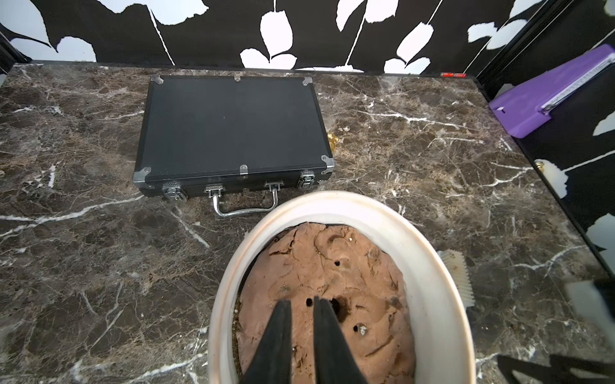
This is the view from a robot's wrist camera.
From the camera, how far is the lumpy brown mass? 22.7 centimetres.
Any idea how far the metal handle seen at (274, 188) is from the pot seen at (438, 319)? 26.7 centimetres.
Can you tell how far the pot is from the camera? 19.0 centimetres.
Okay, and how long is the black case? 29.0 centimetres.
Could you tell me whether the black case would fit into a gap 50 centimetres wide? Yep.
